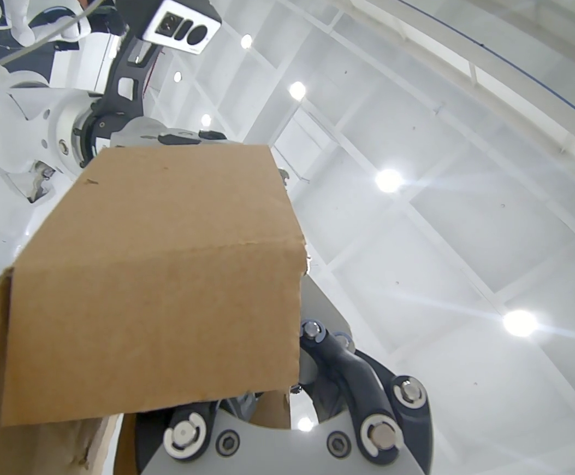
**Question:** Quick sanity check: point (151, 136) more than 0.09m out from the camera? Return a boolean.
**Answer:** true

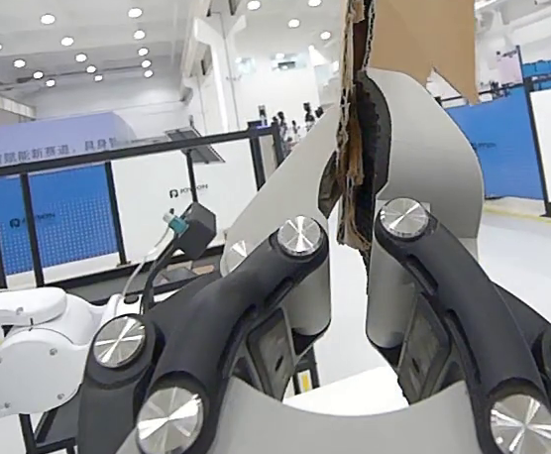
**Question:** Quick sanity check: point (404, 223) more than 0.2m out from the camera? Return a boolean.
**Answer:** false

